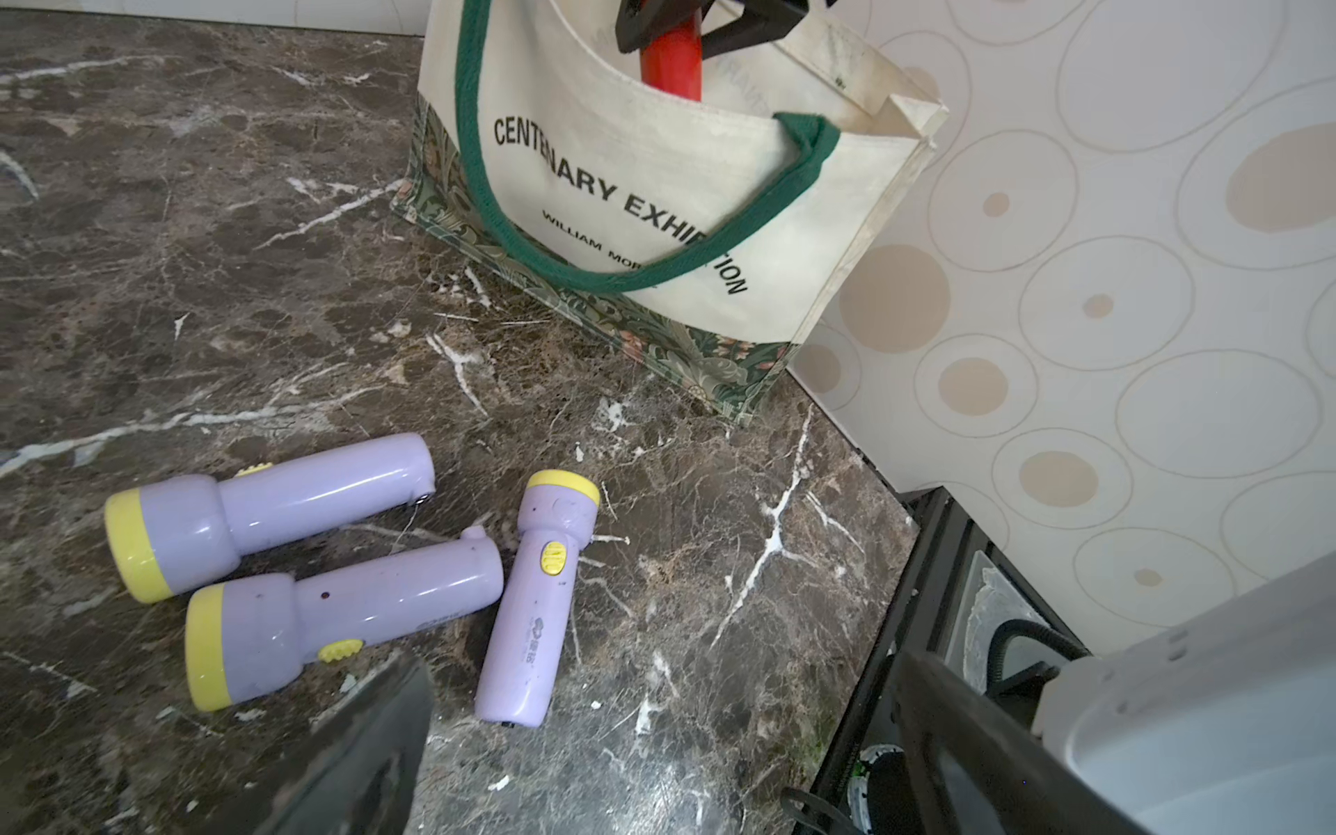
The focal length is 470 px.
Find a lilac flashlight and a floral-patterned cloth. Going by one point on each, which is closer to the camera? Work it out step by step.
Lilac flashlight: pixel (559, 509), depth ~ 26.3 cm
Floral-patterned cloth: pixel (726, 369), depth ~ 39.2 cm
Comparison: 26.3 < 39.2
Answer: lilac flashlight
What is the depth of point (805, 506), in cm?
41.3
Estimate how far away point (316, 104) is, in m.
0.389
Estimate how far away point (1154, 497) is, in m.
0.408
